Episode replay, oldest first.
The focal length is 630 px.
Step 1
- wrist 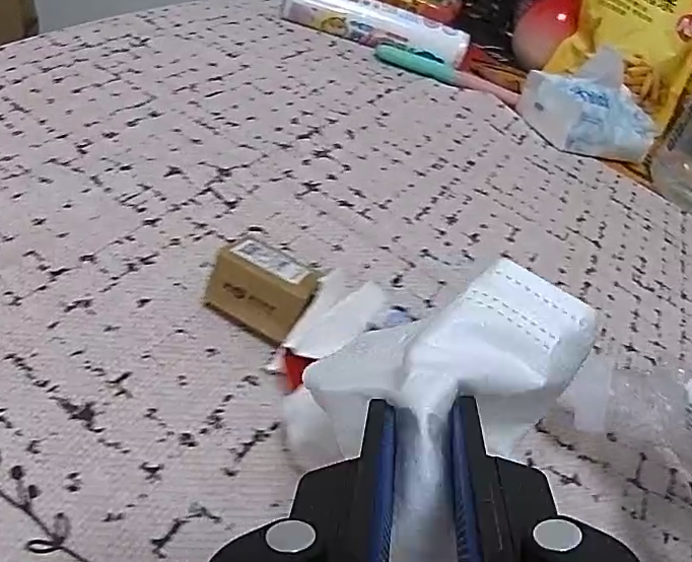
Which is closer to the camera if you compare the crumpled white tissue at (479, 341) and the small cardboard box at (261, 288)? The crumpled white tissue.
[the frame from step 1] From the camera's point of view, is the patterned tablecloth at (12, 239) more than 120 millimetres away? Yes.
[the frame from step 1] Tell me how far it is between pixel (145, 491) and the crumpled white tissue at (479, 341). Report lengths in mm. 144 millimetres.
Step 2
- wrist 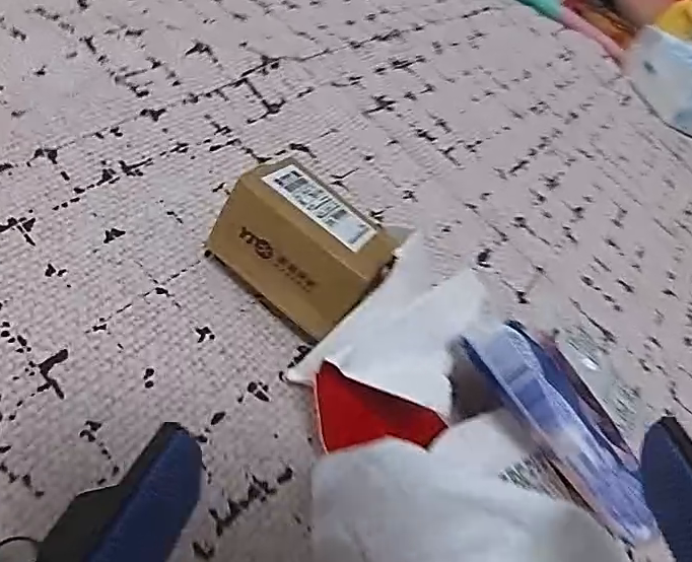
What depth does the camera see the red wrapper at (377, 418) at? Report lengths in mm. 153 millimetres.
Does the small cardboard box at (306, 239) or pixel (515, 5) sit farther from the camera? Pixel (515, 5).
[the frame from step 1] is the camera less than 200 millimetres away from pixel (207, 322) No.
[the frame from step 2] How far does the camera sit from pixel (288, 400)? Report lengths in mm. 168 millimetres.
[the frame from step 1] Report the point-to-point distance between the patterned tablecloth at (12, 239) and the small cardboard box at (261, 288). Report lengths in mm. 131 millimetres.
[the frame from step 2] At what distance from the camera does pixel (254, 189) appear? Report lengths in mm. 167 millimetres.
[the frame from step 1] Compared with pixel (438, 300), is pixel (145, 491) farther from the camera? No.
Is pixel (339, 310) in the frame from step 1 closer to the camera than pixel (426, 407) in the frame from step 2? No.
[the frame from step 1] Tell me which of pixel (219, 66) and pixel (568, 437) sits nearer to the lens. Pixel (568, 437).
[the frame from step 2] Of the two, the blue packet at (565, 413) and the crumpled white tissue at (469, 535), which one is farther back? The blue packet.
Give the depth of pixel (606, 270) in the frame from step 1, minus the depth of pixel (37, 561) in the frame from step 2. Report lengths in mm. 362 millimetres.
